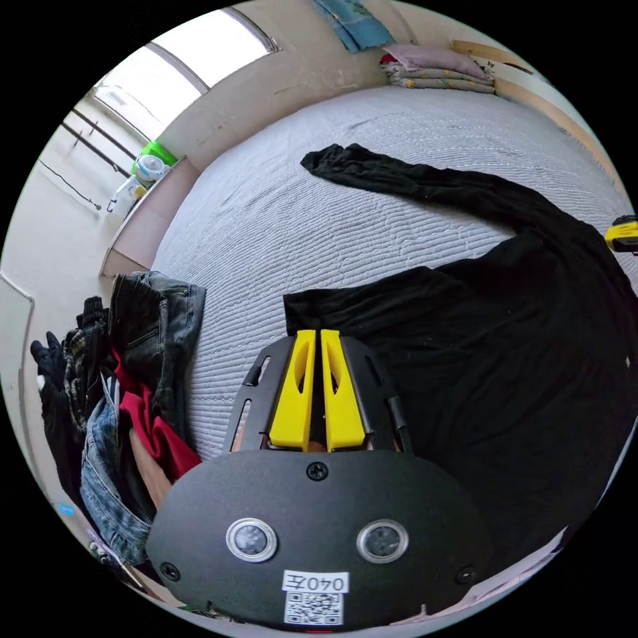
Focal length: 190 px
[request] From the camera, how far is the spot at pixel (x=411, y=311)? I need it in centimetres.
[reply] I'd estimate 15.3 centimetres.
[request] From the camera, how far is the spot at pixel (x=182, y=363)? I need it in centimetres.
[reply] I'd estimate 25.7 centimetres.
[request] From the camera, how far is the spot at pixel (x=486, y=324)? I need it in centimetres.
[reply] I'd estimate 12.2 centimetres.
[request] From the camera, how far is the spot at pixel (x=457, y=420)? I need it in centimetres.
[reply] I'd estimate 11.2 centimetres.
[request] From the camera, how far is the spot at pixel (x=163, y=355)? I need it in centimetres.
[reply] I'd estimate 22.3 centimetres.
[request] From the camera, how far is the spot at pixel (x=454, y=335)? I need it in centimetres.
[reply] I'd estimate 13.3 centimetres.
